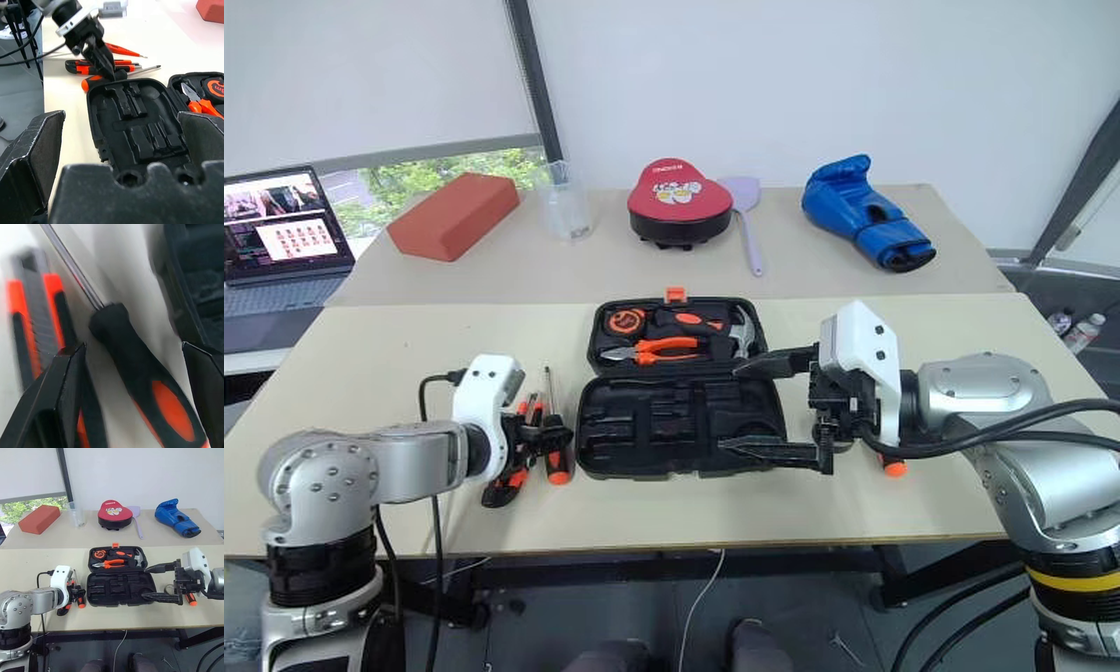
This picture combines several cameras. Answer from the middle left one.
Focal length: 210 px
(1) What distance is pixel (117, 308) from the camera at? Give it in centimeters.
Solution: It's about 11.0 cm away.
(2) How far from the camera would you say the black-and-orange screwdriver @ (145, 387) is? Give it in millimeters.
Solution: That's 99 mm.
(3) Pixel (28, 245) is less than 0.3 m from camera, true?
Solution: Yes.
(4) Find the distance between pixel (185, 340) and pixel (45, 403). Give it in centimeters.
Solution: Best guess: 8.4 cm.
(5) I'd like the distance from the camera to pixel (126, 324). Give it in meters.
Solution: I'd say 0.108 m.
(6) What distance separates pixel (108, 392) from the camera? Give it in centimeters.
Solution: 11.1 cm or so.
